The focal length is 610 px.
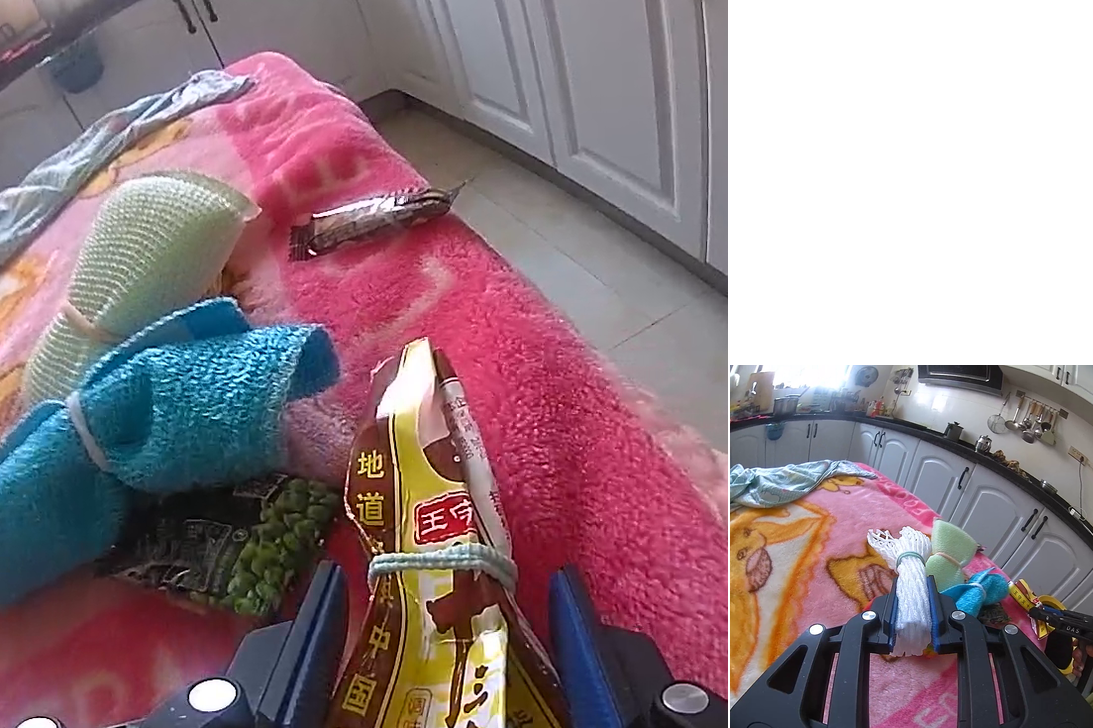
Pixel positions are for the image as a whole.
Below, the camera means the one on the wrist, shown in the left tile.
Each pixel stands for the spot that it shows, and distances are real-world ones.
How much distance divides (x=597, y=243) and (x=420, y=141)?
70.4cm

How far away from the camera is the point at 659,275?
954mm

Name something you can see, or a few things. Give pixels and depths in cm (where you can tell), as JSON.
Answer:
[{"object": "dark green pea-snack wrapper", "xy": [247, 543], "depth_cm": 16.2}, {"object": "brown candy-bar wrapper", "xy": [375, 217], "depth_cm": 26.4}, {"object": "band", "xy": [84, 431]}]

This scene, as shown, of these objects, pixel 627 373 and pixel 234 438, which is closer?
pixel 234 438

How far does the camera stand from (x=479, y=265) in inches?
8.98

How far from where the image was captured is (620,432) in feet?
0.523

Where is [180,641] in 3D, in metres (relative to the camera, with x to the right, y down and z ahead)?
(-0.059, 0.082, 0.167)

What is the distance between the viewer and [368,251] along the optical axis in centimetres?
26.6

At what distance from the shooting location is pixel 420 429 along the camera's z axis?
5.19 inches

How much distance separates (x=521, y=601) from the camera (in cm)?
13.2

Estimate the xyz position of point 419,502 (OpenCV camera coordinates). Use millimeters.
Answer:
(11, 28, 121)

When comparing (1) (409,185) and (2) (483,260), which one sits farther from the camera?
(1) (409,185)

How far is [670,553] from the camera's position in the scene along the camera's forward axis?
129 millimetres

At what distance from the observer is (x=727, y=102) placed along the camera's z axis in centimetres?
59.5

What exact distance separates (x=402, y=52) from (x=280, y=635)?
5.426ft

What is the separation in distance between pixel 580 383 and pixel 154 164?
43.4 cm

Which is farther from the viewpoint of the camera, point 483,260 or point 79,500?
point 483,260

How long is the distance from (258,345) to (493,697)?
120 mm
